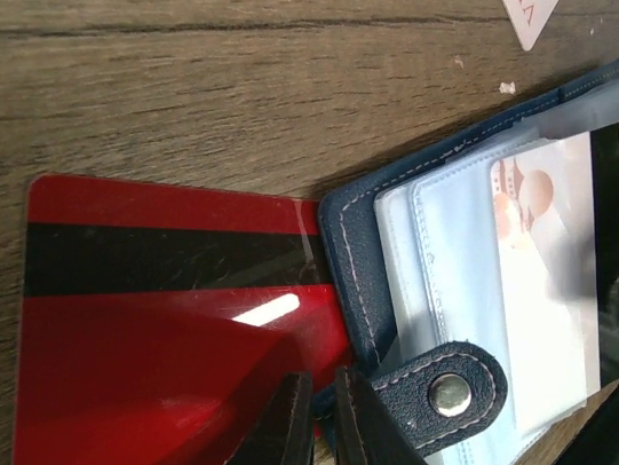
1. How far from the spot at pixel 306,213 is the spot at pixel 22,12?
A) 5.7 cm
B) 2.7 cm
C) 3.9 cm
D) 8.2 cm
A
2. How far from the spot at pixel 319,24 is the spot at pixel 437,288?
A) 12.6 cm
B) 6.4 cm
B
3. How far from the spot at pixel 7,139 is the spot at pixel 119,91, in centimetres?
1.7 cm
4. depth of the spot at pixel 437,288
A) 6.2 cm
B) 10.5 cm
B
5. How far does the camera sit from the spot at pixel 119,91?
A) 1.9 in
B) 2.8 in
B
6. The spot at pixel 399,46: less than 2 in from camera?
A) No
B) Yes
A
